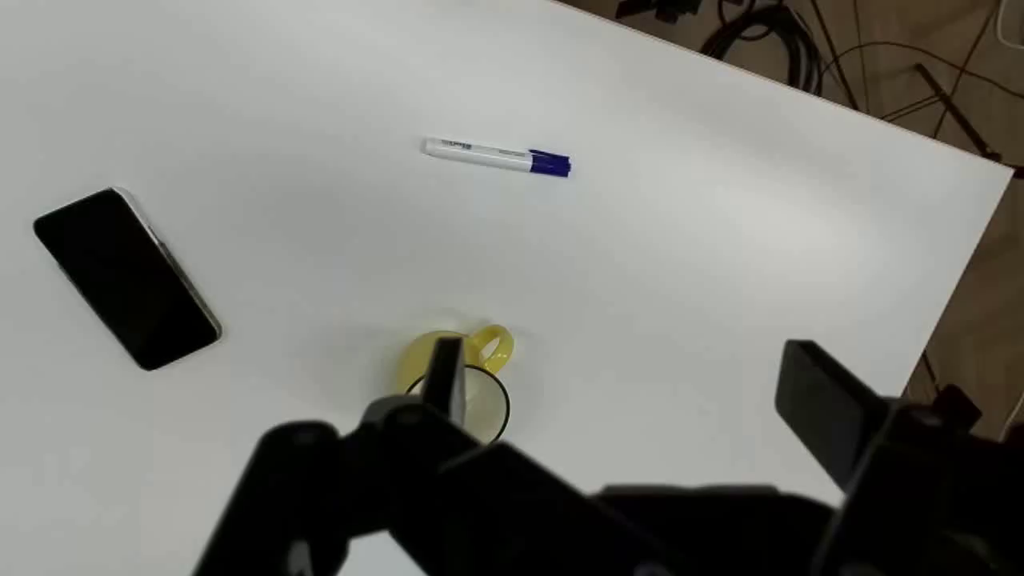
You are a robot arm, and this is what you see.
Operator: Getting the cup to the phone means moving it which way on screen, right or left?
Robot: Left
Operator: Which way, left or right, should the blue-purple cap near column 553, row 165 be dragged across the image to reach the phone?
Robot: Left
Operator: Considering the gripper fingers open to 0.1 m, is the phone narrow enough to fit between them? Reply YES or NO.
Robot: YES
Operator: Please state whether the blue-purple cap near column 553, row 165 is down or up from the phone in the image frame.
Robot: Up
